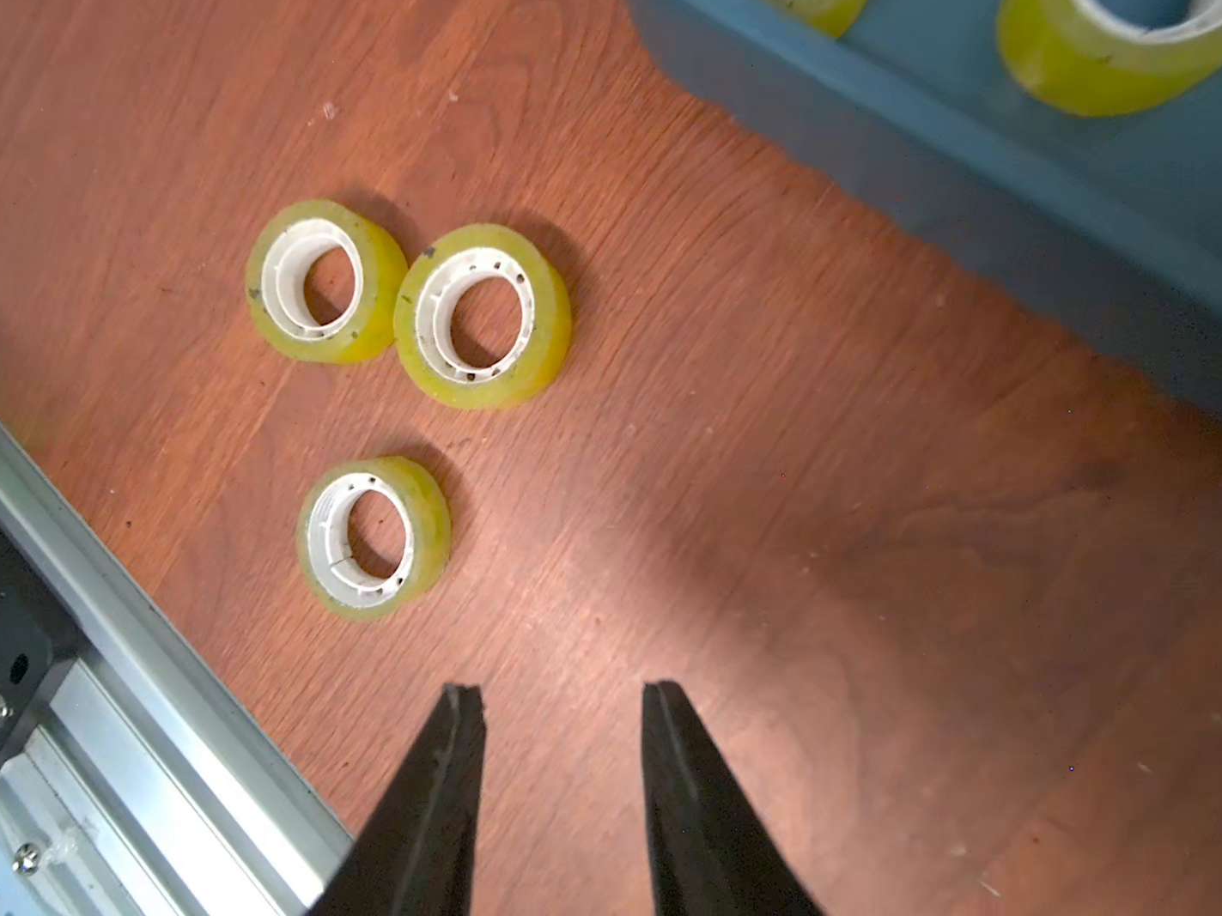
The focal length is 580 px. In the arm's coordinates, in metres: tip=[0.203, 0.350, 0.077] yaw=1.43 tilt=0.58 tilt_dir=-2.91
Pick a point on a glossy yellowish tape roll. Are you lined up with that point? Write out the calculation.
Glossy yellowish tape roll: at (825, 2)
Going straight down, the gripper lands at: (634, 607)
Error right in the image ≈ 0.049 m
Error up in the image ≈ 0.143 m
Image right, in the arm's axes = (cos(yaw), sin(yaw)) = (cos(1.43), sin(1.43)) = (0.140, 0.990)
Image up, in the arm's axes = (-sin(yaw), cos(yaw)) = (-0.990, 0.140)
Move = error right * image right + error up * image up = 0.049 * (0.140, 0.990) + 0.143 * (-0.990, 0.140) = (-0.135, 0.069) m
Goal = tip + move = (0.203, 0.350) + (-0.135, 0.069) = (0.068, 0.419) m
Length of the move = sqrt((-0.135)^2 + 0.069^2) = 0.152 m
Lined up (within 0.02 m)? 0.152 >= 0.02, so no
